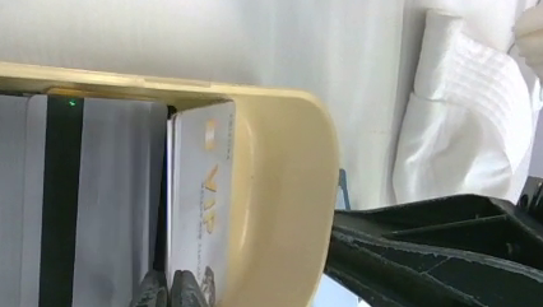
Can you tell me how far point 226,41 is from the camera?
225mm

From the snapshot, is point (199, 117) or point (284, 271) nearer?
point (199, 117)

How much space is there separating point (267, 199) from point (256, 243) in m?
0.020

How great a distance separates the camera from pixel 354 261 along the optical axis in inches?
9.03

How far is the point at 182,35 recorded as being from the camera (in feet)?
0.673

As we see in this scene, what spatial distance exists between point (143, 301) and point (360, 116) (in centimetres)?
23.4

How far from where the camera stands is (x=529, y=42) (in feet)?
0.620

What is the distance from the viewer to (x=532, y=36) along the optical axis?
18.8cm

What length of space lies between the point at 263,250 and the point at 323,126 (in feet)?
0.199

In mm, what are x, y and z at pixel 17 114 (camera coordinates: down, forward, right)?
(-11, 143, -69)

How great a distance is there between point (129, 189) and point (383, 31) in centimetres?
20.0

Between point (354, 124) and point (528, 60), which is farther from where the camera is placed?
point (354, 124)

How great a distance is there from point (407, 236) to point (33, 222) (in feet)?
0.483

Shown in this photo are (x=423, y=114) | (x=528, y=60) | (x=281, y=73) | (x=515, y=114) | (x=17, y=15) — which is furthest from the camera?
(x=515, y=114)

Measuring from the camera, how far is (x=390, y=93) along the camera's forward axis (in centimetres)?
35.1

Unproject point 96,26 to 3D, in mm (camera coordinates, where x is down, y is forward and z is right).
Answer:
(-41, 174, -56)

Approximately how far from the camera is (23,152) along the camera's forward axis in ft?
0.478

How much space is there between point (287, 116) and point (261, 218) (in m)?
0.047

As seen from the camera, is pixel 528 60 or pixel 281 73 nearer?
pixel 528 60

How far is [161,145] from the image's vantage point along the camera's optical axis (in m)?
0.189

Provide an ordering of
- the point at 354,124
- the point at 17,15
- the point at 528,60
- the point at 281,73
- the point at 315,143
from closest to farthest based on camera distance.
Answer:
the point at 17,15 → the point at 528,60 → the point at 315,143 → the point at 281,73 → the point at 354,124

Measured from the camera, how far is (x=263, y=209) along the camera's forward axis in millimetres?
239

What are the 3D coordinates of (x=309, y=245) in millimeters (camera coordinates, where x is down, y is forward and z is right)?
(38, 230, 15)
